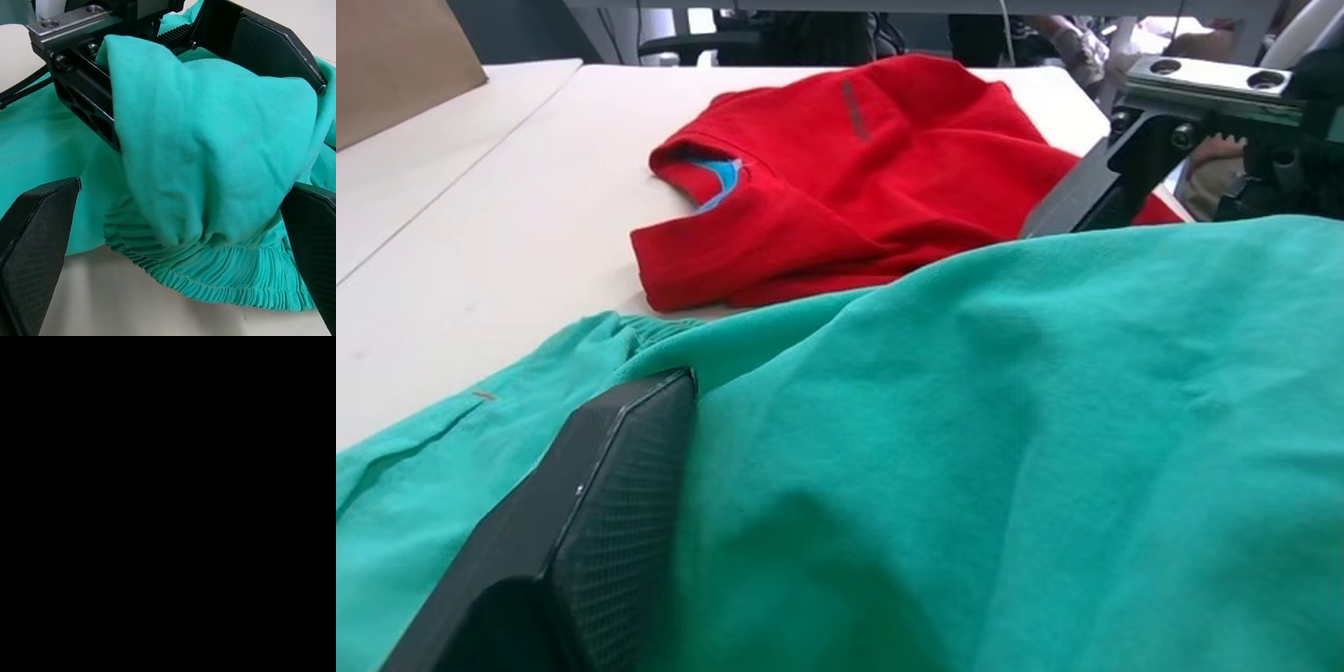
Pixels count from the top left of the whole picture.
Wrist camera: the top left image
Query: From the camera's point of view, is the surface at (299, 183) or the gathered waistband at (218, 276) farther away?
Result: The gathered waistband at (218, 276).
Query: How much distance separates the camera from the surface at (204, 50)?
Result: 165 mm.
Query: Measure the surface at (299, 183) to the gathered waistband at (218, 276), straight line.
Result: 57 mm.
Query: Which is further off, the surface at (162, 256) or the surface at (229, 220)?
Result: The surface at (162, 256).
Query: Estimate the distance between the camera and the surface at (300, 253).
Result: 83 mm.
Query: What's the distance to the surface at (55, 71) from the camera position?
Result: 103 mm.
